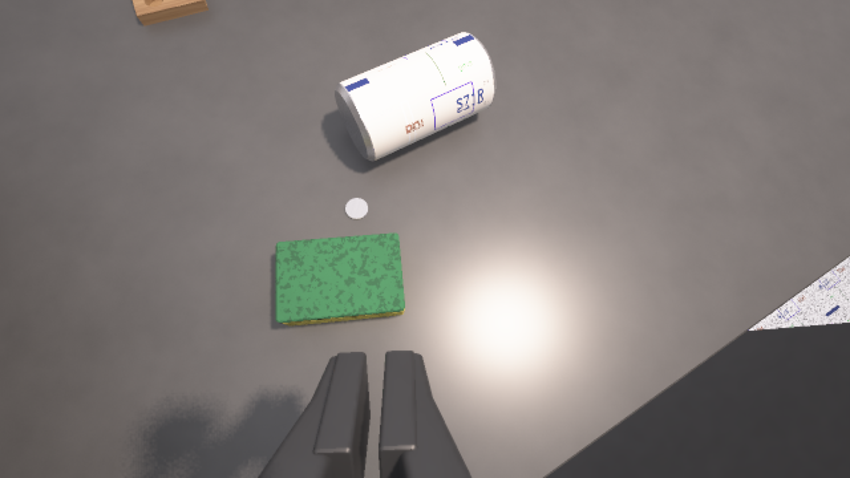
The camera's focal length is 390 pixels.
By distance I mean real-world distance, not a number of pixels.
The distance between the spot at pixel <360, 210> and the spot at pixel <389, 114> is 8.3 cm.
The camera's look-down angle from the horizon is 72°.
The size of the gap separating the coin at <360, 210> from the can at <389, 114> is 3.3 cm.
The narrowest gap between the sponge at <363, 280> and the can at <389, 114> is 6.5 cm.
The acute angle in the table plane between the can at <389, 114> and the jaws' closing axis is 28°.
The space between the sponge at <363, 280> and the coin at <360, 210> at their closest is 2.4 cm.
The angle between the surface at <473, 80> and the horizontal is 42°.
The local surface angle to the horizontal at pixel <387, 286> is 0°.
